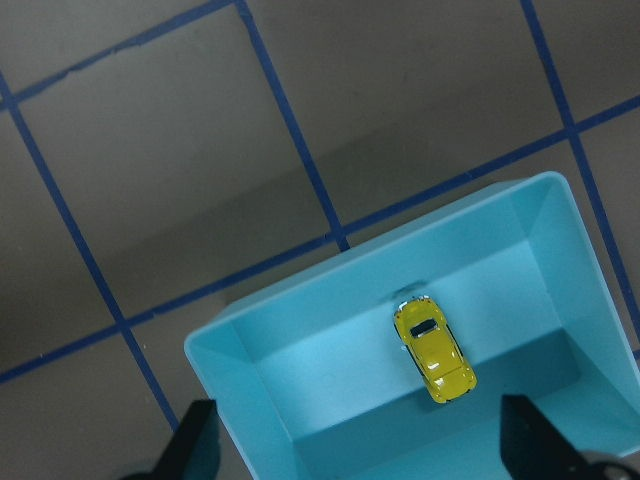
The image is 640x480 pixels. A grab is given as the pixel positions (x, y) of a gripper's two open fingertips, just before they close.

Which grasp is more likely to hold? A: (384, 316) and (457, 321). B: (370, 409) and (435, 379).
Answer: A

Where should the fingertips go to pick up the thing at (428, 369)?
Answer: [[402, 361], [460, 330]]

